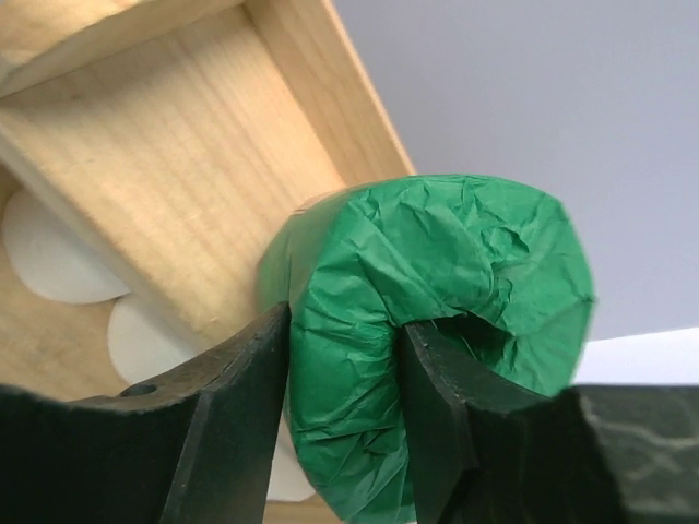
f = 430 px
[request] If the camera pans steadily, which direction, right or left, keeps the white roll at x=51, y=261 in view the longest?
[reply] left
[request] If a cord tied at the lens exactly reached the green-wrapped paper towel roll at x=387, y=255, would it be too short for the white roll at x=51, y=261?
[reply] yes
[request] If the white roll at x=51, y=261 is towed to the left on screen, is it being pulled toward the green-wrapped paper towel roll at x=387, y=255?
[reply] no
